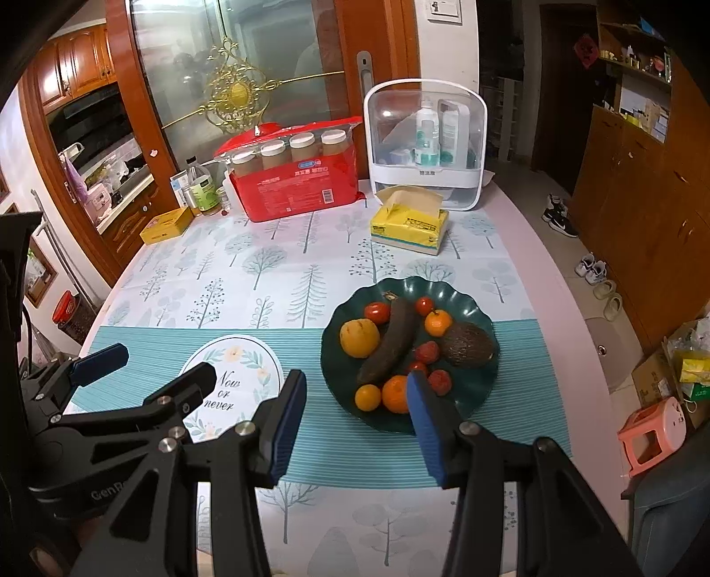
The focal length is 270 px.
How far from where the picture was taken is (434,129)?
0.460 m

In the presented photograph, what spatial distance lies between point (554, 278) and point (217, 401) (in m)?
0.621

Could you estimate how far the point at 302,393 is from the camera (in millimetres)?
109

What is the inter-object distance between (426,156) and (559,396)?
501 millimetres

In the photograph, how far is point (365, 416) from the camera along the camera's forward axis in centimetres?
29.5

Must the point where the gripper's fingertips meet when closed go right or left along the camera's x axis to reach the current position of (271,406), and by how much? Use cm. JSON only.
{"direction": "left", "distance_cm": 3.2}

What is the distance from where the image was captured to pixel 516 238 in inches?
19.63

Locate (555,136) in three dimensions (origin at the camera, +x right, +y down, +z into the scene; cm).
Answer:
(209.6, -177.9, 184.9)

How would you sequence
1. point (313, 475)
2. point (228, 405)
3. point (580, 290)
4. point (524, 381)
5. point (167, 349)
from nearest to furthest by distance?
point (313, 475), point (524, 381), point (228, 405), point (167, 349), point (580, 290)

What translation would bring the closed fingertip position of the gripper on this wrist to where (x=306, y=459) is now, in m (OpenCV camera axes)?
(-0.061, 0.151, 0.160)

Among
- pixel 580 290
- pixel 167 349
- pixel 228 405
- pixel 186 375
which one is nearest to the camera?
pixel 186 375

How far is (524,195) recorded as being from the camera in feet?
6.383

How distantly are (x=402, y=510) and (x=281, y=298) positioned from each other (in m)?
0.377

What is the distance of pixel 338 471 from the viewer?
0.277 m

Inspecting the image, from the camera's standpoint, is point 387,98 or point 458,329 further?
point 387,98

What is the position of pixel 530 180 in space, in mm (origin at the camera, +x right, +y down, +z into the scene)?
(1780, -1273, 2138)

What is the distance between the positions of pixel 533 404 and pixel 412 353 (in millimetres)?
188

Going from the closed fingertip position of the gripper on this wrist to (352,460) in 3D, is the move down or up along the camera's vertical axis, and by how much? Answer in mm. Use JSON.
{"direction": "down", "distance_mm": 146}

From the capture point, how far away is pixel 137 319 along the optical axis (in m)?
0.475

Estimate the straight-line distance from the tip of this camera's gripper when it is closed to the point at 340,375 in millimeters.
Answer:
218

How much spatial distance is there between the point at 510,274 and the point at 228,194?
719 mm

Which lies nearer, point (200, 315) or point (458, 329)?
point (458, 329)

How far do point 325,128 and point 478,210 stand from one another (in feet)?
1.291

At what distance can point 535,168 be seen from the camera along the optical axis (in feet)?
7.680

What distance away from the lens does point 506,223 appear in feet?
1.746

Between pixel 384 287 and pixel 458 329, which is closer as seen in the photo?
pixel 458 329

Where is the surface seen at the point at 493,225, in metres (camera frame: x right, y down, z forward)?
(0.307, -0.179, 0.532)
